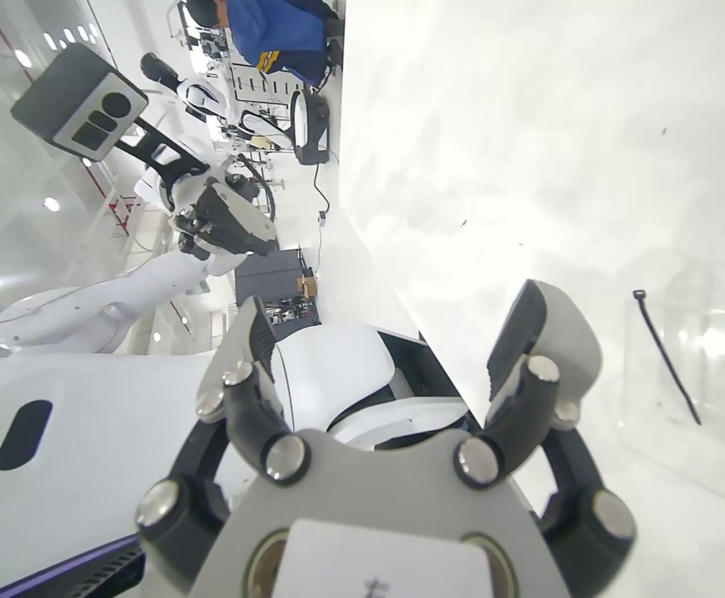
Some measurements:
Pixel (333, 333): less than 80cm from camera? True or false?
true
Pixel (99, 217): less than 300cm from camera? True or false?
false
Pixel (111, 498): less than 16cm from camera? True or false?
false
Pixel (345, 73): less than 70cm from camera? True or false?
true
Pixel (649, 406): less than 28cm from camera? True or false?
true
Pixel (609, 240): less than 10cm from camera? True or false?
false
